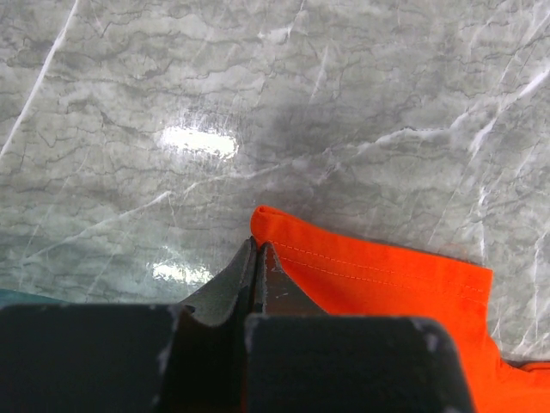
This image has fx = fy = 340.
How far does the point at [112, 74] sit from the point at [265, 252] (centimetres)? Round it. Return JSON.

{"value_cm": 12}

From the camera's point of view, which is nearer: the point at [145, 49] or the point at [265, 252]? Return JSON.

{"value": "point at [265, 252]"}

Can you measure the point at [495, 92] to the point at [265, 264] (centimetres)? Round it. Return JSON.

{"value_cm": 16}

distance from camera to the point at [53, 128] (centimetres)? Round it. Return JSON.

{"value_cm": 17}

How much extra depth does the point at [244, 84] have over the point at [265, 264] (centimetres)? Round it. Return JSON.

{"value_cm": 6}

I want to know how far the point at [145, 49] is from the point at [244, 84]. (Unit: centimetres) Round it. Return JSON.

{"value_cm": 5}

